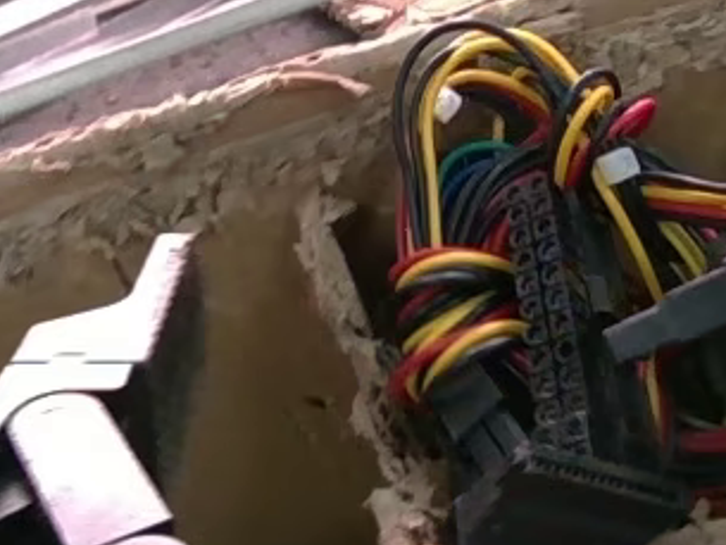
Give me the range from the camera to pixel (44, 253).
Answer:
19.5 cm.
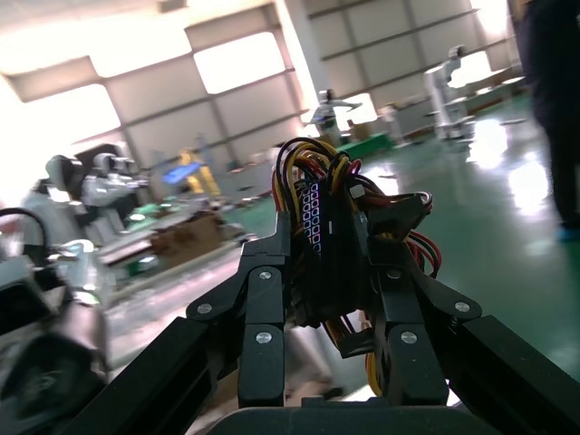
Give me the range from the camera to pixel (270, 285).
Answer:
10.6 cm.
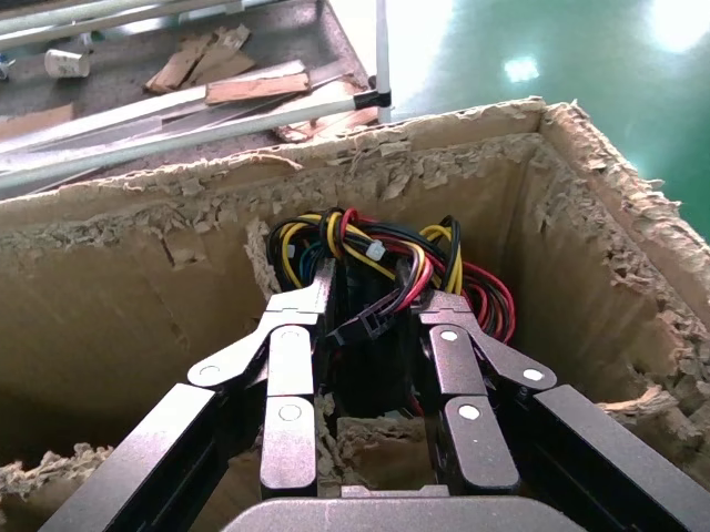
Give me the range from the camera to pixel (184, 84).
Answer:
122.1 cm.
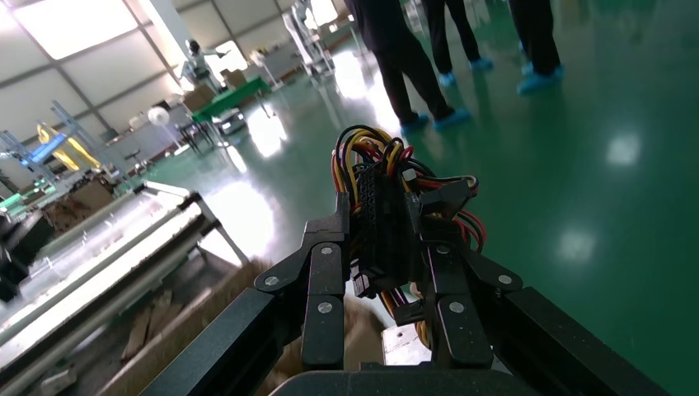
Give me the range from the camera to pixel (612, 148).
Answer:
183.3 cm.
